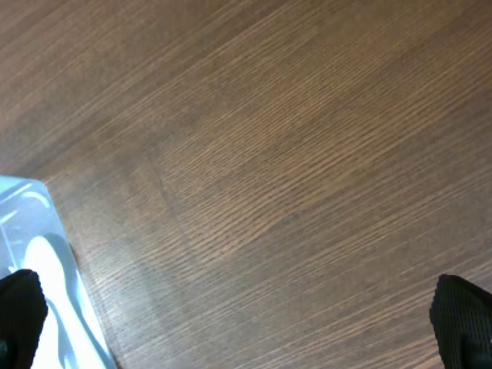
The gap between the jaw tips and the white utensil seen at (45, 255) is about 290 mm.
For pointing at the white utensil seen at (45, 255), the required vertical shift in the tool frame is down.
